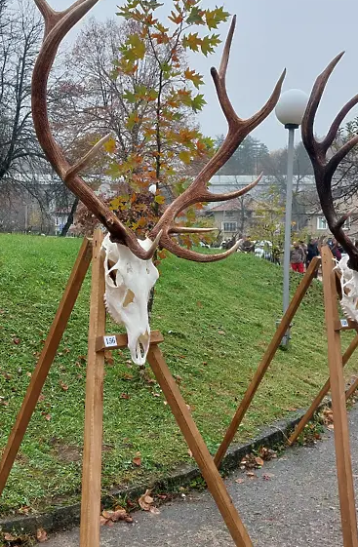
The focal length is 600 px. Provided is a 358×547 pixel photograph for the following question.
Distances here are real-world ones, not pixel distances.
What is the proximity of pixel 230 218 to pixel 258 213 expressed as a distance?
127 ft

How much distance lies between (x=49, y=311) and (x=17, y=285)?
86 cm

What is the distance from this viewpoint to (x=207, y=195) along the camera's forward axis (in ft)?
11.9

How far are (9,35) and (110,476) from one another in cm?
2501

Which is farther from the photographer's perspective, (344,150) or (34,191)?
(34,191)

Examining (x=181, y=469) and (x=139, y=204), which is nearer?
(x=181, y=469)

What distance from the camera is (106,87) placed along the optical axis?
2678 centimetres

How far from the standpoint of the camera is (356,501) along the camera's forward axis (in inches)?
198

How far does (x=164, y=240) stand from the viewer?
10.9 feet

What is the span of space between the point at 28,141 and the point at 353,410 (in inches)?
851

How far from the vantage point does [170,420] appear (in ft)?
20.0

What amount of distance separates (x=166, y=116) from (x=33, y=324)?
117 inches

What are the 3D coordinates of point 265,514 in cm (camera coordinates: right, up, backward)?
(67, -187, -470)

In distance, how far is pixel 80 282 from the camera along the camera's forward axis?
3.32 m

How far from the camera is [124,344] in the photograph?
2879 millimetres

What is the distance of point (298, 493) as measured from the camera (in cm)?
514

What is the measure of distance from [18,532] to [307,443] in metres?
3.56

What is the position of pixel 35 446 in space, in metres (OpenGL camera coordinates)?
(-1.20, -1.45, -5.03)

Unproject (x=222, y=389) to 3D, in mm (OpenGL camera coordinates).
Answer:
(535, -1418, -7400)

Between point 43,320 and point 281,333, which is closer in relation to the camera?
point 281,333

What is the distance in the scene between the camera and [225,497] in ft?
9.90

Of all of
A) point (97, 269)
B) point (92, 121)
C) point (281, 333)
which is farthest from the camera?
point (92, 121)

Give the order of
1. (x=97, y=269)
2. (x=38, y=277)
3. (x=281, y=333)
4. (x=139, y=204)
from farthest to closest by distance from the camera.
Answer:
(x=38, y=277) → (x=139, y=204) → (x=281, y=333) → (x=97, y=269)
